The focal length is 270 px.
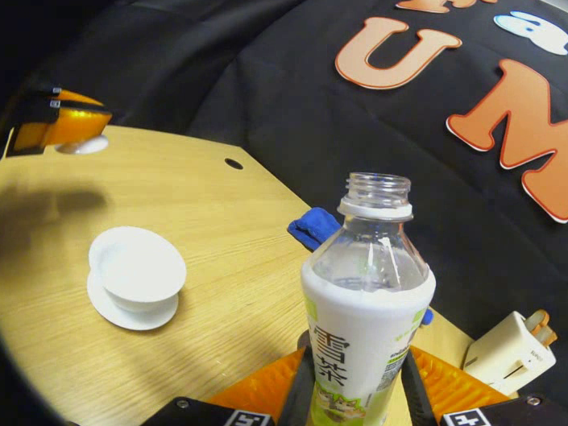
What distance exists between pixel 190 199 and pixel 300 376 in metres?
0.407

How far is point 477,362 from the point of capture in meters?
0.267

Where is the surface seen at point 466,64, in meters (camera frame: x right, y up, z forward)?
(0.373, 0.417, 0.388)

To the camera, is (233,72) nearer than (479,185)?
No

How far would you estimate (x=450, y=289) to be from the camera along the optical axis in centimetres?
44.9

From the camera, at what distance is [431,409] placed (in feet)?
0.187

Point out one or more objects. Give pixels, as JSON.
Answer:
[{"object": "teacup", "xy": [137, 268]}, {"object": "water bottle", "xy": [364, 312]}]

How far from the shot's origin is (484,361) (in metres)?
0.254

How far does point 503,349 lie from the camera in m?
0.236

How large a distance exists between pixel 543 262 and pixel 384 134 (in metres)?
0.478

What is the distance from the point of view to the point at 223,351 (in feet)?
0.707

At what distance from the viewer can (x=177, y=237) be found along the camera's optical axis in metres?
0.345

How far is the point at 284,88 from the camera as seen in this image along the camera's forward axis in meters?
0.679

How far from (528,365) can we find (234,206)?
1.985 ft

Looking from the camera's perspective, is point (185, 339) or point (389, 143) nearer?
point (185, 339)

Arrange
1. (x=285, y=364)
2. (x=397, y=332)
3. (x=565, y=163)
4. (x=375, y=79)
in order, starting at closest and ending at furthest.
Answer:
1. (x=397, y=332)
2. (x=285, y=364)
3. (x=565, y=163)
4. (x=375, y=79)

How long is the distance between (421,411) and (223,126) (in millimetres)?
891

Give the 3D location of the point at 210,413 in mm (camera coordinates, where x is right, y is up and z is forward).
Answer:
(-35, -79, 64)
